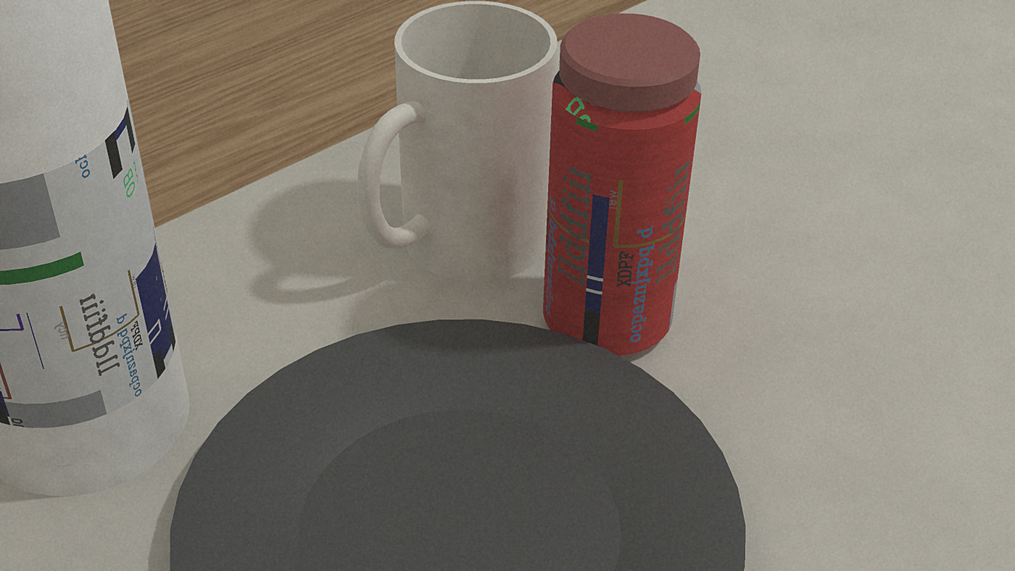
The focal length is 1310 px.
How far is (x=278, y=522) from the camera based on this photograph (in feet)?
1.684

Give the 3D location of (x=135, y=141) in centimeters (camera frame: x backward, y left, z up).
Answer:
(-48.2, 13.7, 5.3)

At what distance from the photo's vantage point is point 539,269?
64.4 centimetres

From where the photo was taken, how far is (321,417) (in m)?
0.553

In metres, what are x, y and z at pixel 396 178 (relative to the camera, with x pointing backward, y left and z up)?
(-0.701, 0.059, 0.057)

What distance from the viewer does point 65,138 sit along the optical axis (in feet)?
1.428

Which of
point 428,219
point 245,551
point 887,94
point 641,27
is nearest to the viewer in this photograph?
point 245,551

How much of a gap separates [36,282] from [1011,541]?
0.385 metres

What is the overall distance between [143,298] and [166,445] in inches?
3.04

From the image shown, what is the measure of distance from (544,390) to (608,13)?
1.662m

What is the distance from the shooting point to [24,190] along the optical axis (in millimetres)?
436

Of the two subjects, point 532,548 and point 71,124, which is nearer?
point 71,124

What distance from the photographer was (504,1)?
2.175 meters

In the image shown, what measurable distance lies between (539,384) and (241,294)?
0.517ft

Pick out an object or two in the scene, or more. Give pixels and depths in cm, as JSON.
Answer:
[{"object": "mug", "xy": [467, 140], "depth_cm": 58.4}]

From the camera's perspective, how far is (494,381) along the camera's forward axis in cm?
57.2

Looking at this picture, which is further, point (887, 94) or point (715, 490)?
point (887, 94)

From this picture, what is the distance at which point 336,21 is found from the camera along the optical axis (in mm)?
2115
